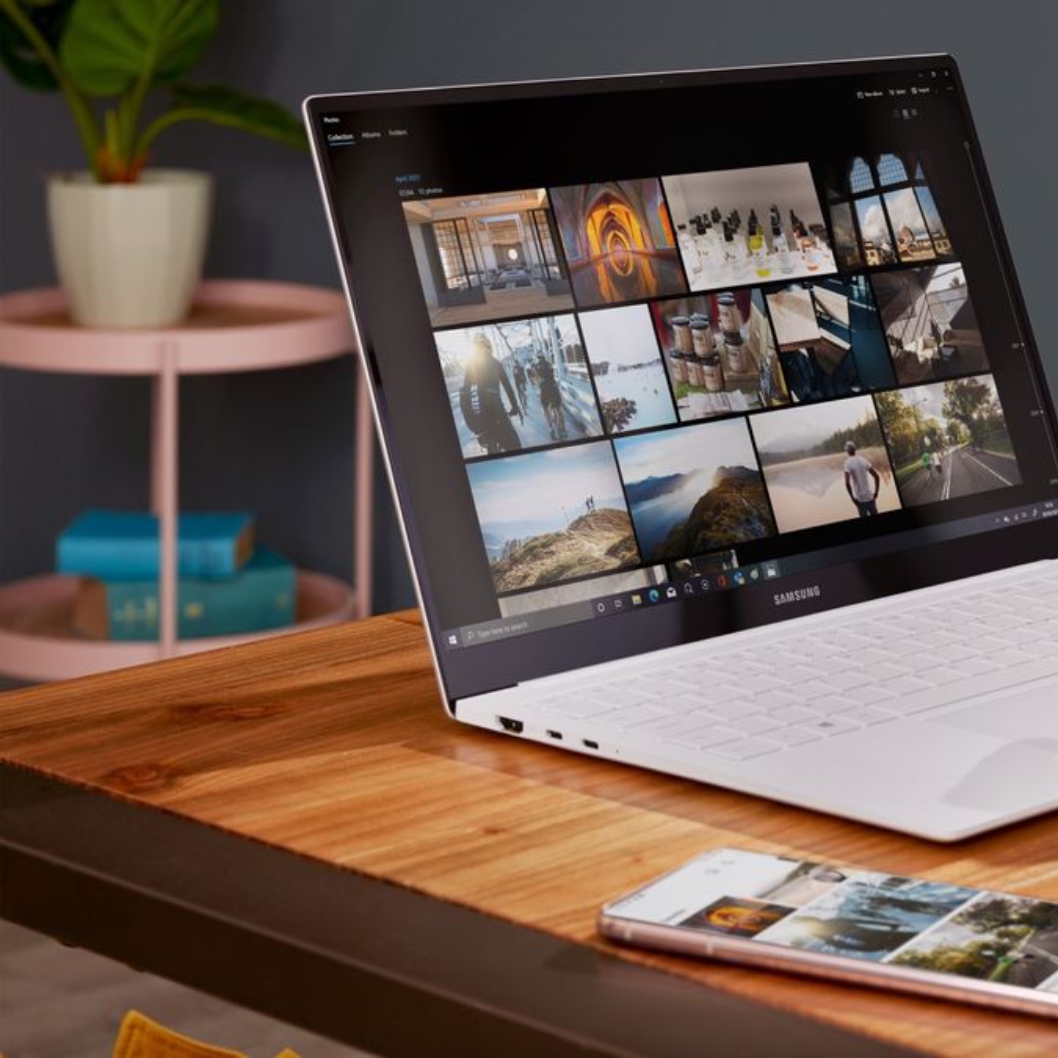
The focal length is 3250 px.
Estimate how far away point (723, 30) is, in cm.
252.3
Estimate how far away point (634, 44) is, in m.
2.509
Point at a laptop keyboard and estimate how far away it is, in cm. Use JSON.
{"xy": [864, 665], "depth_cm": 114.5}
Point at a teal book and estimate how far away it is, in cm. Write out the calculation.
Pixel: (192, 602)
Edge pixels: (72, 616), (293, 591)
Size in the image = √((293 - 72)² + (616 - 591)²) = 222 px
True size ≈ 16.3 cm
Distance = focal length × true size / size in the image = 3250 × 16.3 / 222 = 238.6 cm
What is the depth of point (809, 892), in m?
0.954
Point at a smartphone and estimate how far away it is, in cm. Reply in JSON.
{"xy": [911, 934], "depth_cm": 93.0}
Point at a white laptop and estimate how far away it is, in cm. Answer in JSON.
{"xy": [743, 441], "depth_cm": 121.0}
